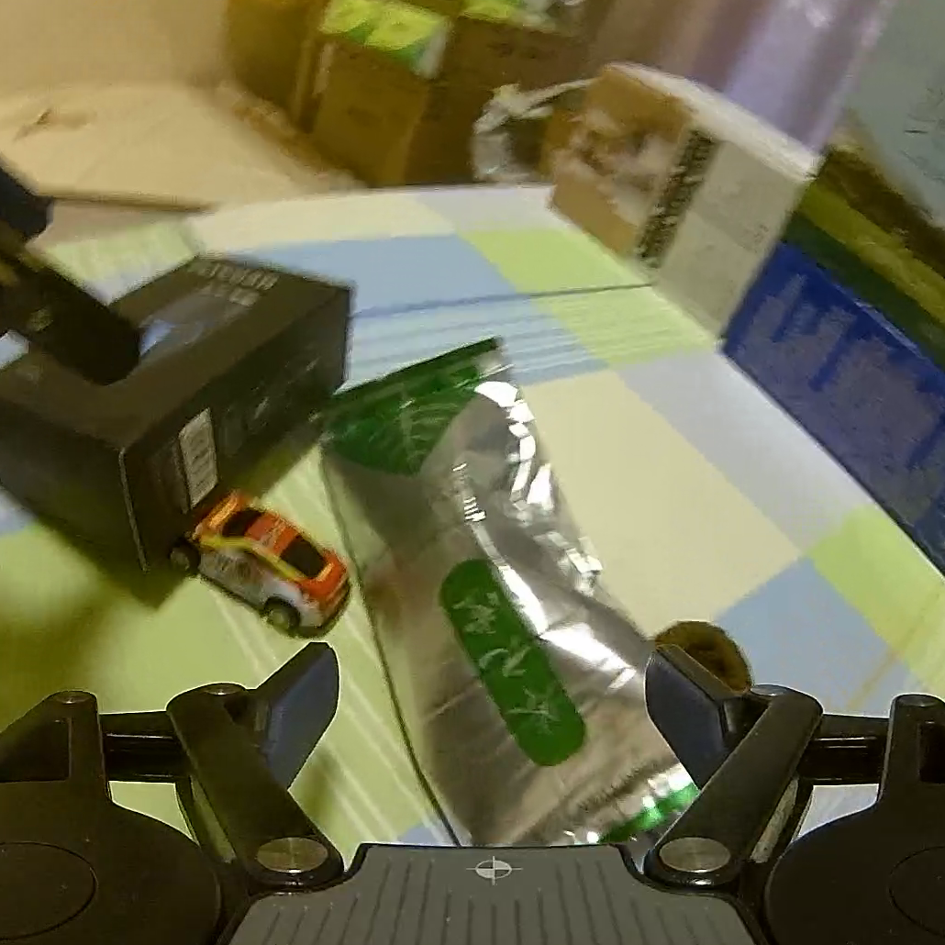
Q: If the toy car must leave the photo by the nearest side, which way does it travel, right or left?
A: left
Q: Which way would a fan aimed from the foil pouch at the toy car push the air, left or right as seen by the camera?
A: left
